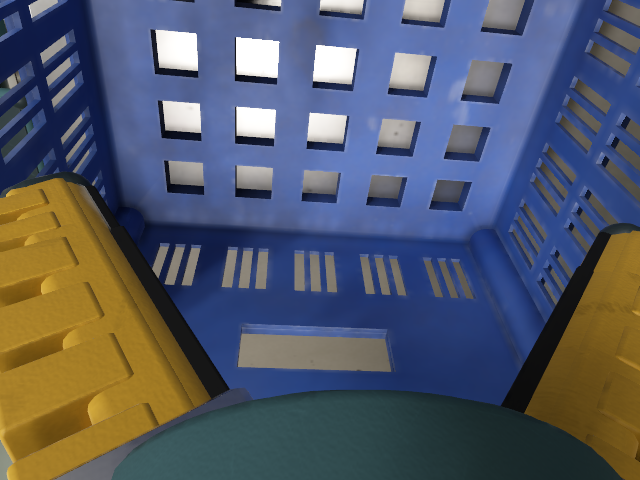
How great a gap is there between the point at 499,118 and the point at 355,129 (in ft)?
0.314

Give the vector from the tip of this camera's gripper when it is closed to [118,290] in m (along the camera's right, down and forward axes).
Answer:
(-0.038, 0.005, -0.041)

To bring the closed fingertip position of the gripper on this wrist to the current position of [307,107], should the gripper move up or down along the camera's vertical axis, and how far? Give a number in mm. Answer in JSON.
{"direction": "up", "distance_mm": 88}

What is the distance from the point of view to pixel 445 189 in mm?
369

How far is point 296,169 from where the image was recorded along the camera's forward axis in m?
0.339

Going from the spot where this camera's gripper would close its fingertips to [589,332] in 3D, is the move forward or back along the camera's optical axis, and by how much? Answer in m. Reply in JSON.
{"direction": "back", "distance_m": 0.038}

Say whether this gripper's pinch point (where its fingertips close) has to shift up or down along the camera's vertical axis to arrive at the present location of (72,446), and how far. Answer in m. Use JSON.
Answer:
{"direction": "down", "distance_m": 0.021}

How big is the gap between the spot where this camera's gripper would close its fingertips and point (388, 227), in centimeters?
26.0

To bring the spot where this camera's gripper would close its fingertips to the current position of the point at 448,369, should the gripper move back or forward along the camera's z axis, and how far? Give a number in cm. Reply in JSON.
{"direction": "forward", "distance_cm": 16.4}

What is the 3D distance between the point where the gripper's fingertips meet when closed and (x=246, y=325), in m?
0.190

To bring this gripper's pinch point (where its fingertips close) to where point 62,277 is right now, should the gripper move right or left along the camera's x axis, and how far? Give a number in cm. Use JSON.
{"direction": "left", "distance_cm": 4.7}

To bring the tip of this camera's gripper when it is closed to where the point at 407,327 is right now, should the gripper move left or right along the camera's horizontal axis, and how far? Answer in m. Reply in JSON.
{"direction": "right", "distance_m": 0.049}

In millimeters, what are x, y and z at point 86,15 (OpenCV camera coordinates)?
(-130, -125, 271)

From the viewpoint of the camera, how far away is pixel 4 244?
0.084m

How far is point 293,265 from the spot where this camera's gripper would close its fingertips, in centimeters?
22.5

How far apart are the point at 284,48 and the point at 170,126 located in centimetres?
9.7

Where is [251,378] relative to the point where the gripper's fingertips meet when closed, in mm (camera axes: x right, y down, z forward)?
(-43, 73, 145)

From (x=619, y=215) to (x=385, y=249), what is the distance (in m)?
0.162

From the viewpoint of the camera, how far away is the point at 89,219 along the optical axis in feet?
0.301

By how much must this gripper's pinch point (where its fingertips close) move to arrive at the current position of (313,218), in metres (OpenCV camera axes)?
(-0.011, -0.019, 0.248)
